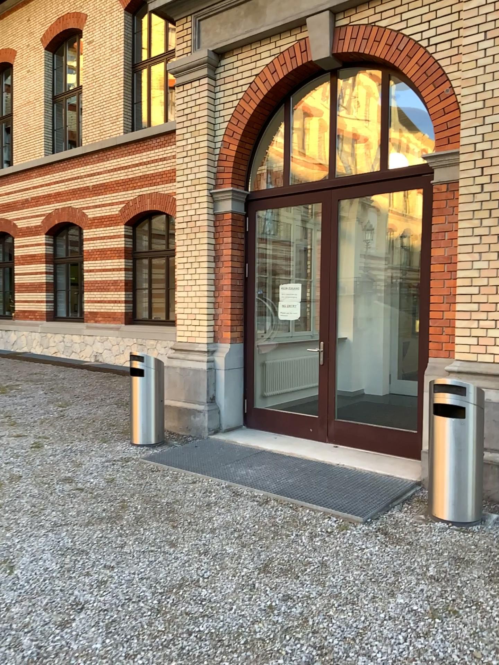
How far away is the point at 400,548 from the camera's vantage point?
3.54 meters

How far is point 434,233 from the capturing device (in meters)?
4.91

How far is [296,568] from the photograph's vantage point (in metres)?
3.29

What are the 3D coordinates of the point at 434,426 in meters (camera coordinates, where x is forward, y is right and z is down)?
(4.00, 1.35, 0.73)

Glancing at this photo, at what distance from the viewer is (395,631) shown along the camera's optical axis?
2691 mm

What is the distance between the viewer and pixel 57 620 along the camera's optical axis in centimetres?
276

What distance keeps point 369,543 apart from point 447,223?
2.77 m

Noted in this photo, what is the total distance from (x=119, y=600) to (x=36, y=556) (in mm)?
775

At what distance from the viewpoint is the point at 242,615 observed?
2828mm

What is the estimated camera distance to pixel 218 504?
425cm

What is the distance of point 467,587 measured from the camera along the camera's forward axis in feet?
10.1

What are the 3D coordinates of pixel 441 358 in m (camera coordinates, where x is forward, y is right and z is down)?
(4.83, 1.69, 0.29)

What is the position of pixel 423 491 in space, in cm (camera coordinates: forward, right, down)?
(442, 141, 133)

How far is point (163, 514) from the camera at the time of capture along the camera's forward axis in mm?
4047
